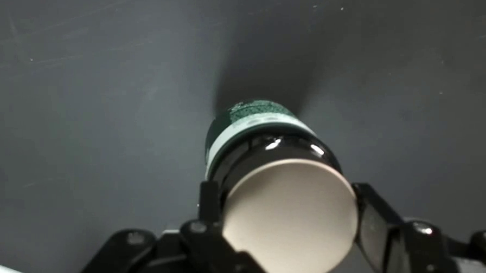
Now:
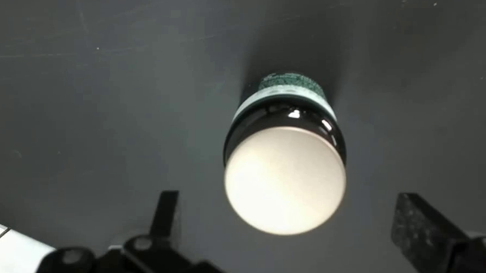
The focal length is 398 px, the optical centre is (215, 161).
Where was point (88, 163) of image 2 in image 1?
[29, 175]
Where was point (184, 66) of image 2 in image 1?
[120, 74]
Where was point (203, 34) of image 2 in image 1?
[136, 42]
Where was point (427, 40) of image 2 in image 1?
[343, 41]
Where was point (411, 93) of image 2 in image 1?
[334, 90]
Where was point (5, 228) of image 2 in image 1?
out of view
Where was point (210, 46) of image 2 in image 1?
[143, 53]
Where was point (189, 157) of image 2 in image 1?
[131, 163]
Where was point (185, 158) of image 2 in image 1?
[128, 164]
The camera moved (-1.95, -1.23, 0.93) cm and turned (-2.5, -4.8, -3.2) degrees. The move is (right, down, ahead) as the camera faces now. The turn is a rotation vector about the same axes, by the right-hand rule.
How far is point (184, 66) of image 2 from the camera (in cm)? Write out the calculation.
Match in image 1: (120, 74)
Lens distortion: small
Corrected for the turn = (120, 74) rotated by (2.5, 4.8, 3.2) degrees = (159, 53)
Parallax in x = 159 − 184 = -25 px
Pixels from centre = 159 − 215 = -56 px
Depth = (focal length × move right − pixels from centre × move ahead) / parallax = (398 × (-1.95) − (-56) × 0.93) / (-25) = (-776.1 − (-52.08)) / (-25) = -724.02 / (-25) = 29.0 cm
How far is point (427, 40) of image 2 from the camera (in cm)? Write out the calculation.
Match in image 1: (343, 41)
Lens distortion: small
Corrected for the turn = (343, 41) rotated by (2.5, 4.8, 3.2) degrees = (390, 26)
Parallax in x = 390 − 427 = -37 px
Pixels from centre = 390 − 215 = 175 px
Depth = (focal length × move right − pixels from centre × move ahead) / parallax = (398 × (-1.95) − 175 × 0.93) / (-37) = (-776.1 − 162.75) / (-37) = -938.85 / (-37) = 25.4 cm
